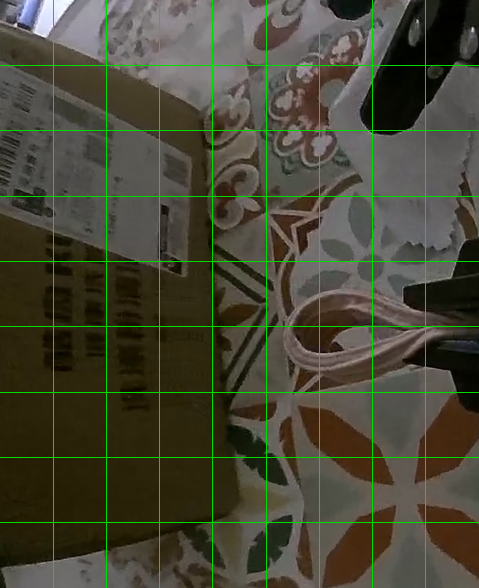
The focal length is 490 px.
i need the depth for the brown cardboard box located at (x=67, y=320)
0.182 m.
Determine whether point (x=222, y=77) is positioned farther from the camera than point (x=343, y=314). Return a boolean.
true
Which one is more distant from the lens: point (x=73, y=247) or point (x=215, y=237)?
That's point (x=215, y=237).
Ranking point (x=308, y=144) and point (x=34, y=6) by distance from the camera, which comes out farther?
Point (x=34, y=6) is more distant.
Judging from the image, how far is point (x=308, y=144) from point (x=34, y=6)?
They're about 2.750 m apart.
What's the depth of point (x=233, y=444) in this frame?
I'd say 0.231 m.
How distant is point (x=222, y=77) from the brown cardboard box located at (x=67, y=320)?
Estimated: 0.185 m.
